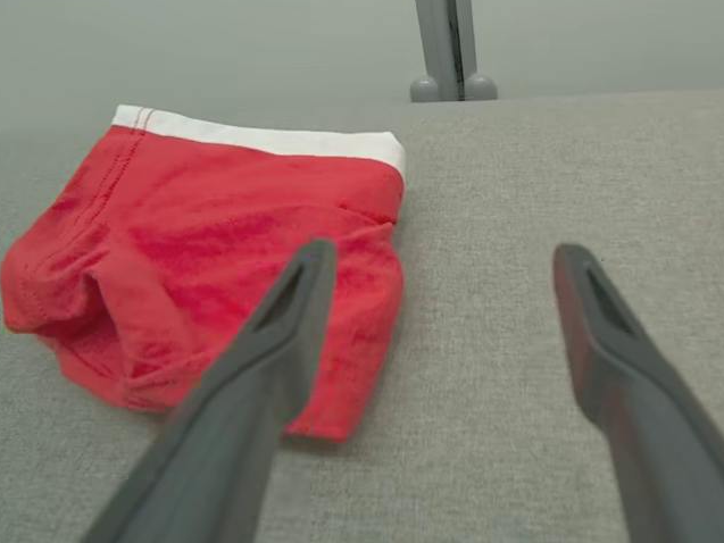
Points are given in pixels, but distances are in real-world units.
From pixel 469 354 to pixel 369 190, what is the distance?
8.7cm

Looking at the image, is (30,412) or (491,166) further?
(491,166)

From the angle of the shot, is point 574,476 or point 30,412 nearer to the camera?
point 574,476

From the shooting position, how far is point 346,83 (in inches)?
27.65

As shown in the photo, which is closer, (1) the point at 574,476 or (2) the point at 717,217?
(1) the point at 574,476

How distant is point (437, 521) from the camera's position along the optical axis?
7.26 inches

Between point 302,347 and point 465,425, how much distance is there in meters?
0.13

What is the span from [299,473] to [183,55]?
671 mm

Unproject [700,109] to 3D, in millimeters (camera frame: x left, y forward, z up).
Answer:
(-218, 323, 104)

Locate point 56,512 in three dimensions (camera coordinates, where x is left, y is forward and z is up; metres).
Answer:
(0.109, 0.223, -0.086)

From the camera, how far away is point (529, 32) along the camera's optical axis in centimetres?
59.9

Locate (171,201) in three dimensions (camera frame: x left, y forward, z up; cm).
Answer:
(8.4, 26.3, 3.2)

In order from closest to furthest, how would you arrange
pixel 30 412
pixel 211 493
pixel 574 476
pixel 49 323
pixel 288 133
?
pixel 211 493
pixel 574 476
pixel 49 323
pixel 30 412
pixel 288 133

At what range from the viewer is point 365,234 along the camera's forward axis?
0.777 feet

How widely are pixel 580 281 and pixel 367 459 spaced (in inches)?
5.29

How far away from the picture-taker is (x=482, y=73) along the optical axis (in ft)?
2.12

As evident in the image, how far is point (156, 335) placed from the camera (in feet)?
0.68

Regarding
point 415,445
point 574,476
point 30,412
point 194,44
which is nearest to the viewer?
point 574,476

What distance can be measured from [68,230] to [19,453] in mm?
91

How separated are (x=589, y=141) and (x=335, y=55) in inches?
17.33

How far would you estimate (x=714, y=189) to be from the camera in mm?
261

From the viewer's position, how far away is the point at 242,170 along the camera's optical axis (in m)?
0.27

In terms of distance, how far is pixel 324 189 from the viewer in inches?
9.97
